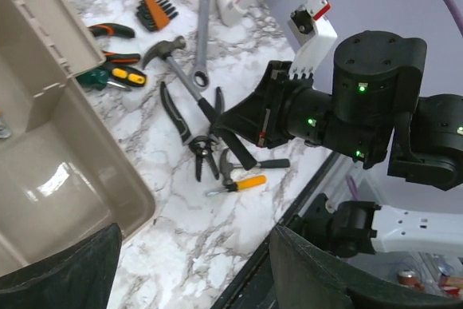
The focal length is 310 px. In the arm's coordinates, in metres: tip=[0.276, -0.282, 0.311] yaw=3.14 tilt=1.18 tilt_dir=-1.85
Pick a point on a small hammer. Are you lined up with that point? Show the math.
Small hammer: pixel (226, 167)
Going straight down, the gripper lands at: (77, 255)
Offset right in the picture ≈ 0.221 m
Offset up in the picture ≈ 0.147 m
Picture right, in the arm's axes = (cos(yaw), sin(yaw)) = (cos(3.14), sin(3.14)) = (-1.000, 0.002)
Picture up, in the arm's axes = (-sin(yaw), cos(yaw)) = (-0.002, -1.000)
Move = offset right × picture right + offset up × picture up = 0.221 × (-1.000, 0.002) + 0.147 × (-0.002, -1.000) = (-0.221, -0.147) m
Target = tip + move = (0.276, -0.282) + (-0.221, -0.147) = (0.055, -0.429) m
Length of the move = √((-0.221)² + (-0.147)²) = 0.265 m
Lined up (within 0.02 m)? 0.265 ≥ 0.02, so no
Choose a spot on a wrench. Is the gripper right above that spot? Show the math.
Wrench: pixel (200, 73)
Going straight down, the gripper lands at: (77, 255)
Offset right in the picture ≈ 0.168 m
Offset up in the picture ≈ 0.304 m
Picture right, in the arm's axes = (cos(yaw), sin(yaw)) = (cos(3.14), sin(3.14)) = (-1.000, 0.002)
Picture up, in the arm's axes = (-sin(yaw), cos(yaw)) = (-0.002, -1.000)
Move = offset right × picture right + offset up × picture up = 0.168 × (-1.000, 0.002) + 0.304 × (-0.002, -1.000) = (-0.169, -0.304) m
Target = tip + move = (0.276, -0.282) + (-0.169, -0.304) = (0.107, -0.586) m
Length of the move = √((-0.169)² + (-0.304)²) = 0.348 m
Lined up (within 0.02 m)? 0.348 ≥ 0.02, so no
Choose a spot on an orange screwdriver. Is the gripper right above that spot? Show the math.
Orange screwdriver: pixel (241, 185)
Going straight down, the gripper lands at: (77, 255)
Offset right in the picture ≈ 0.250 m
Offset up in the picture ≈ 0.119 m
Picture right, in the arm's axes = (cos(yaw), sin(yaw)) = (cos(3.14), sin(3.14)) = (-1.000, 0.002)
Picture up, in the arm's axes = (-sin(yaw), cos(yaw)) = (-0.002, -1.000)
Move = offset right × picture right + offset up × picture up = 0.250 × (-1.000, 0.002) + 0.119 × (-0.002, -1.000) = (-0.250, -0.118) m
Target = tip + move = (0.276, -0.282) + (-0.250, -0.118) = (0.026, -0.400) m
Length of the move = √((-0.250)² + (-0.118)²) = 0.276 m
Lined up (within 0.02 m)? 0.276 ≥ 0.02, so no
